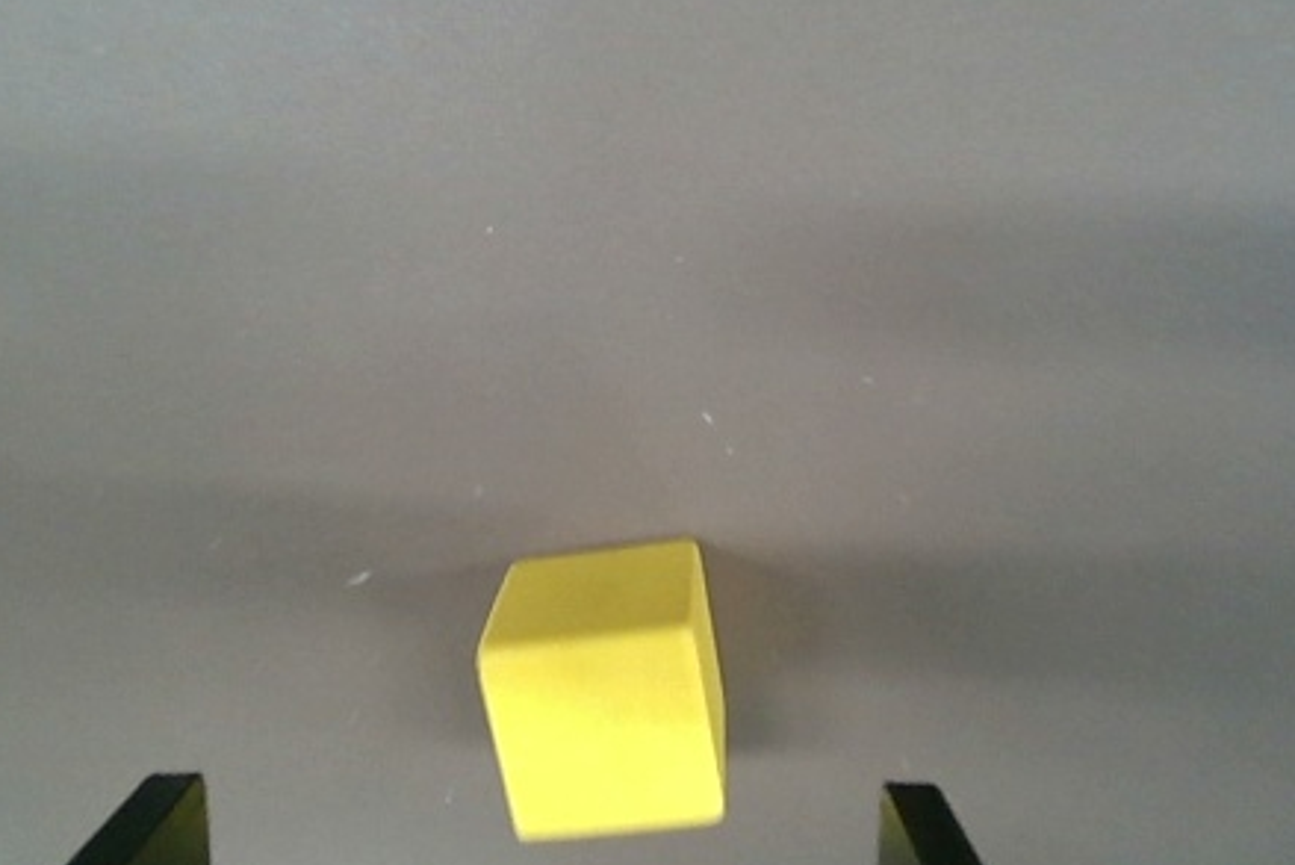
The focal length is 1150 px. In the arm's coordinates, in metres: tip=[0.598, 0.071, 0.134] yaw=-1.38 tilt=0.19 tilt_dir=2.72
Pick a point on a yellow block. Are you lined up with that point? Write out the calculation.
Yellow block: at (600, 671)
Going straight down, the gripper lands at: (636, 494)
Offset right in the picture ~ -0.003 m
Offset up in the picture ~ -0.023 m
Picture right, in the arm's axes = (cos(yaw), sin(yaw)) = (cos(-1.38), sin(-1.38)) = (0.190, -0.982)
Picture up, in the arm's axes = (-sin(yaw), cos(yaw)) = (0.982, 0.190)
Move = offset right * picture right + offset up * picture up = -0.003 * (0.190, -0.982) + (-0.023) * (0.982, 0.190) = (-0.023, -0.001) m
New position = tip + move = (0.598, 0.071) + (-0.023, -0.001) = (0.575, 0.070) m
Distance to move = sqrt((-0.023)**2 + (-0.001)**2) = 0.023 m
Lined up (within 0.02 m)? 0.023 >= 0.02, so no
